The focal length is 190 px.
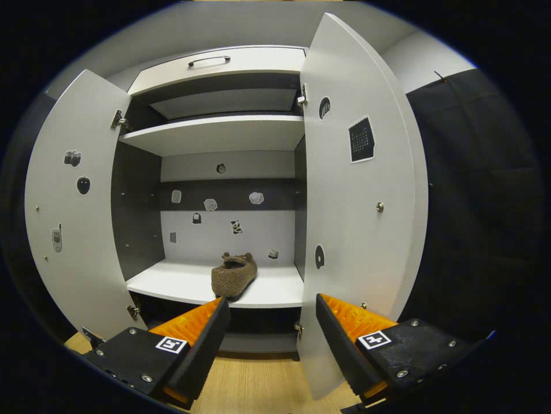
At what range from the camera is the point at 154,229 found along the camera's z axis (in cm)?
55.4

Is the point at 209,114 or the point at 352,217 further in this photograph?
the point at 209,114

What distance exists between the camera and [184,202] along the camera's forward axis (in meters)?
0.613

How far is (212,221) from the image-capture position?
62.4 cm

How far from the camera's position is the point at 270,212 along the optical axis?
2.091 feet

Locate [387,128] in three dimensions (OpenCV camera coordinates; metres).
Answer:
(0.086, -0.068, 0.109)

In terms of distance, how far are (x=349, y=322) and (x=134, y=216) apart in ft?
1.953

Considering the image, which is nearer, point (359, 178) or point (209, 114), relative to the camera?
point (359, 178)

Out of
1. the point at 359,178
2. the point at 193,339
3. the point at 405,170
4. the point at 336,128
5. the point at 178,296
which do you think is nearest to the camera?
the point at 193,339

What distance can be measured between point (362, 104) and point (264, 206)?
0.526 metres

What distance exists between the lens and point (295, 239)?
0.623 meters

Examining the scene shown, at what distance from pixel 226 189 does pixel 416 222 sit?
0.599 metres

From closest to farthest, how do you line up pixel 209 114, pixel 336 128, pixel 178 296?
pixel 336 128
pixel 178 296
pixel 209 114

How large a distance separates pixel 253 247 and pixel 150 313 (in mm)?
483

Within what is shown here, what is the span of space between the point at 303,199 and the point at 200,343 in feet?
1.452

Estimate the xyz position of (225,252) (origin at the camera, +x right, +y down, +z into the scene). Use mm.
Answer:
(-182, 188, 629)

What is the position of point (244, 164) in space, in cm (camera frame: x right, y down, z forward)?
(-11.0, -17.0, 62.6)

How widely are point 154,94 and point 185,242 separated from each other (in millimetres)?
606

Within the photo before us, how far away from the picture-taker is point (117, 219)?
0.357 metres

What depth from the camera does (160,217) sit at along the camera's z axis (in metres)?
0.603

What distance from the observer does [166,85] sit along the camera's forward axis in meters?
0.344

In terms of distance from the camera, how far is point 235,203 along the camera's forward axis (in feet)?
2.060

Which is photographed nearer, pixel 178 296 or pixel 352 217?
pixel 352 217
